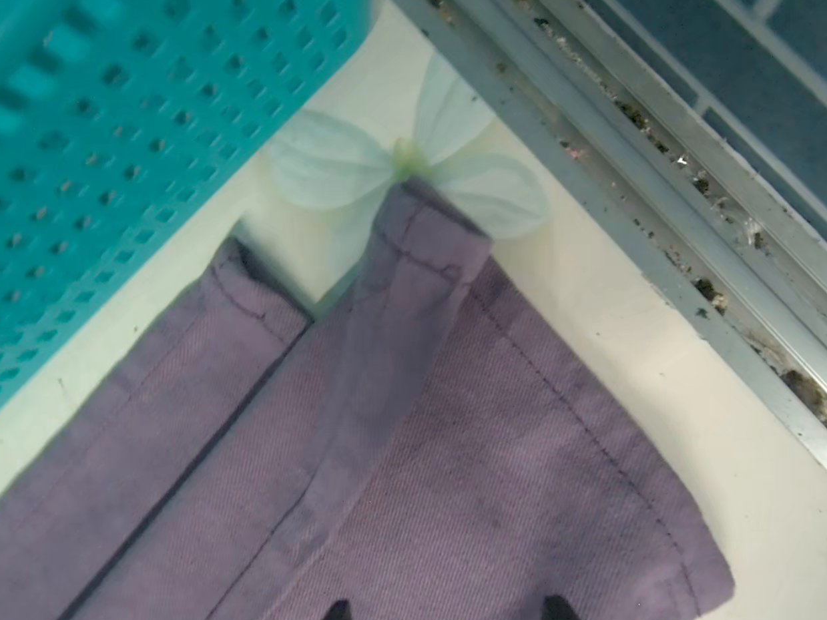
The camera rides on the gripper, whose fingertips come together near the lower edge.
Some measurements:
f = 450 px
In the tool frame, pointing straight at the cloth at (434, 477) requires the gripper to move down.
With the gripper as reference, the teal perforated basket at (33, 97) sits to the left.
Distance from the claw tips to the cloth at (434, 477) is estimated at 7 cm.
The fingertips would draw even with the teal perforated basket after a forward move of 4 cm.
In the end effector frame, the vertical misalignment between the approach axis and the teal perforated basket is 9 cm up.
